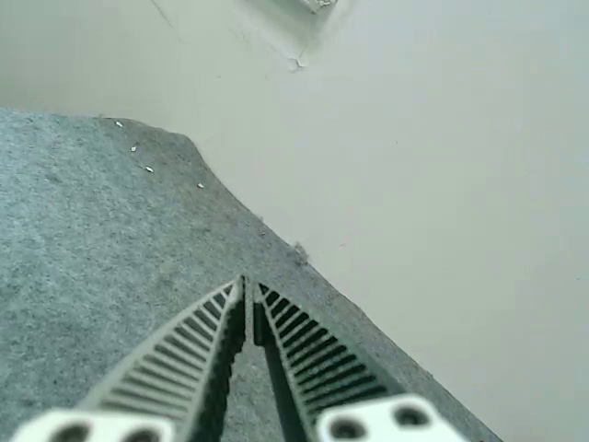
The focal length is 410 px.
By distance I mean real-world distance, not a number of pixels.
Going straight from point <514, 28> to point <13, 399> covers 18.9 in.
Point <420, 325> is at a depth of 19.1 in.
Measured in 3D, the distance from point <165, 193> to point <420, 325> is 12.6 in.
The range from the camera to point <570, 351> is 17.2 in.
The camera's distance to point <514, 28> comes out to 15.5 in.
Of point <165, 193> and point <13, 399>, the one nearer the lens is point <13, 399>.
